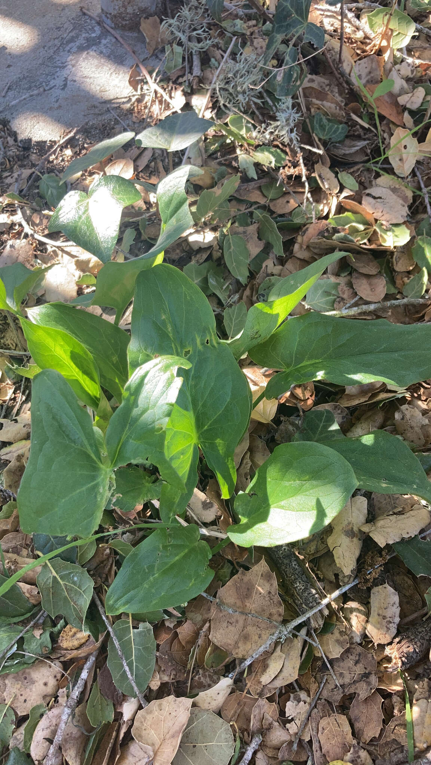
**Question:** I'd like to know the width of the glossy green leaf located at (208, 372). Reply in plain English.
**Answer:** The glossy green leaf located at (208, 372) is approximately 8.8 centimetres in width.

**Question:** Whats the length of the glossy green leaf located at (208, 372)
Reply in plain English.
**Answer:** The maximum extent of the glossy green leaf located at (208, 372) is roughly 15.2 centimetres.

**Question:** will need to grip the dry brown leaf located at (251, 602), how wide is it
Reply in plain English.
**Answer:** The dry brown leaf located at (251, 602) is roughly 4.6 centimetres across.

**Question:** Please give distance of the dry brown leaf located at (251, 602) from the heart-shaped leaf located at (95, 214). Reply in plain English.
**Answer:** Going straight from the dry brown leaf located at (251, 602) to the heart-shaped leaf located at (95, 214) covers 29.6 centimetres.

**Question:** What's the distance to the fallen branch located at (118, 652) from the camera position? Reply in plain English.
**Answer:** The fallen branch located at (118, 652) is at a depth of 36.9 centimetres.

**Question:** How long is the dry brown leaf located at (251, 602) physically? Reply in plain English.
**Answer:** The longest side of the dry brown leaf located at (251, 602) is approximately 6.7 centimetres.

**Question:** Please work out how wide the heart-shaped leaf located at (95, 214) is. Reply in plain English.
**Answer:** The width of the heart-shaped leaf located at (95, 214) is 6.0 centimetres.

